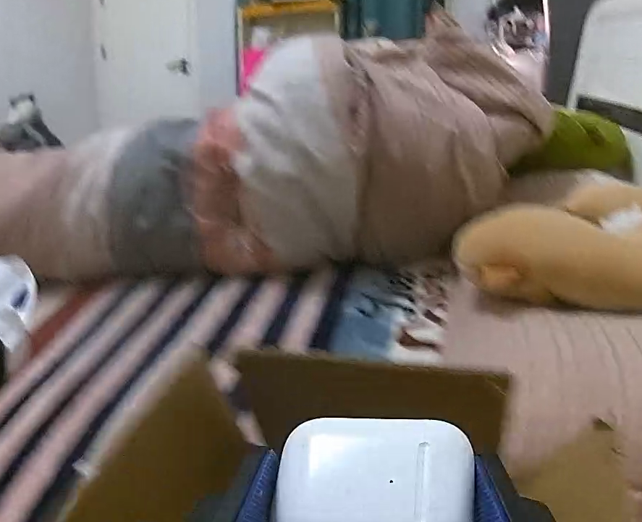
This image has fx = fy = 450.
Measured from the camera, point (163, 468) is 17.1 cm away.
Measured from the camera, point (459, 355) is 41.1 cm away.
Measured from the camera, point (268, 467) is 10.3 cm away.
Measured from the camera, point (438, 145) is 55.5 cm away.
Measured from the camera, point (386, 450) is 10.0 cm away.
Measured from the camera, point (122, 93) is 311.5 cm away.
